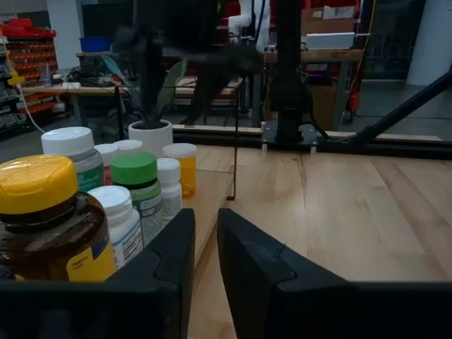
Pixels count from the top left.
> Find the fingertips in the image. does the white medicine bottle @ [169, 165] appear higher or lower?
In the image, the white medicine bottle @ [169, 165] appears higher than the fingertips.
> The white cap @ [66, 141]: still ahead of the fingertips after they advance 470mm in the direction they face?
Nope
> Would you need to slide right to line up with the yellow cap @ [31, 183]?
Nope
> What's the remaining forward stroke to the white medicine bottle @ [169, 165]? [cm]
20.3cm along the approach axis.
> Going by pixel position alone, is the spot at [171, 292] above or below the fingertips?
In the image, the spot at [171, 292] is below the fingertips.
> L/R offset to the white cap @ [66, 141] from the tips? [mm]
I'd say 126mm to the left.
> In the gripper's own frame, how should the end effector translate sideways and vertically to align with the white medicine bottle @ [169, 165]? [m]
Go 0.025m to the left and 0.046m down.
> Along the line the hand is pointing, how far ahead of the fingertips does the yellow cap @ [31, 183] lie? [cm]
The yellow cap @ [31, 183]: 4.2cm.
